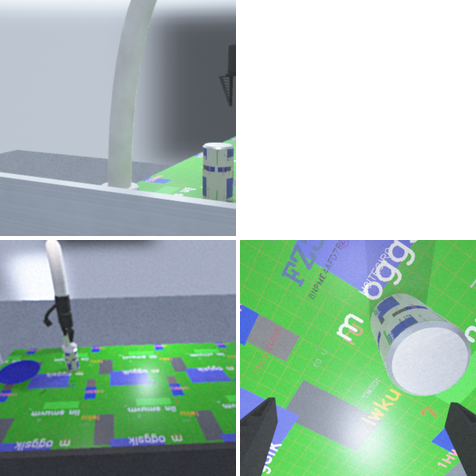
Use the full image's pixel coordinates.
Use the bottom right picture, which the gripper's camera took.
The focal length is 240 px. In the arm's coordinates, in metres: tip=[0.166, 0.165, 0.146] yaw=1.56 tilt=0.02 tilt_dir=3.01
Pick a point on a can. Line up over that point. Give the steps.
Can: at (418, 346)
Going straight down, the gripper lands at: (348, 306)
Error right in the image ≈ 0.049 m
Error up in the image ≈ -0.001 m
Image right, in the arm's axes = (cos(yaw), sin(yaw)) = (cos(1.56), sin(1.56)) = (0.011, 1.000)
Image up, in the arm's axes = (-sin(yaw), cos(yaw)) = (-1.000, 0.011)
Move = error right × image right + error up × image up = 0.049 × (0.011, 1.000) + (-0.001) × (-1.000, 0.011) = (0.002, 0.049) m
Target = tip + move = (0.166, 0.165) + (0.002, 0.049) = (0.168, 0.214) m
Length of the move = √(0.002² + 0.049²) = 0.049 m
Lined up before moving (within 0.02 m)? 0.049 ≥ 0.02, so no
